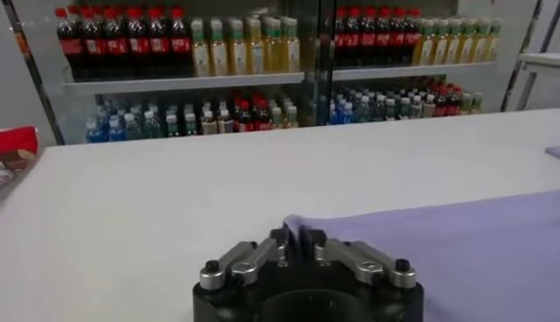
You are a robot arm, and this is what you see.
Q1. Is the shirt at <456, 253> located more distant from the camera compared to pixel <200, 167>?
(a) No (b) Yes
A1. (a)

Q2. Which one is closer up, pixel <45, 302> or pixel <325, 117>?
(a) pixel <45, 302> (b) pixel <325, 117>
A2. (a)

Q3. I want to know how far pixel <309, 124> is from the camera.
(a) 60 centimeters (b) 29 centimeters (c) 124 centimeters (d) 14 centimeters
A3. (c)

Q4. is pixel <201, 123> closer than 300 centimeters to the camera
(a) Yes (b) No
A4. (a)

Q5. What is the distance between the shirt at <456, 253> and pixel <45, 302>, measured point to point?
(a) 42 centimeters (b) 29 centimeters
A5. (b)

Q6. Measure pixel <246, 77> to pixel <393, 195>, straight line.
(a) 296 centimeters (b) 524 centimeters (c) 167 centimeters (d) 94 centimeters
A6. (d)

Q7. Find the distance between pixel <309, 124> and pixel <200, 167>.
(a) 201 centimeters (b) 95 centimeters
A7. (b)

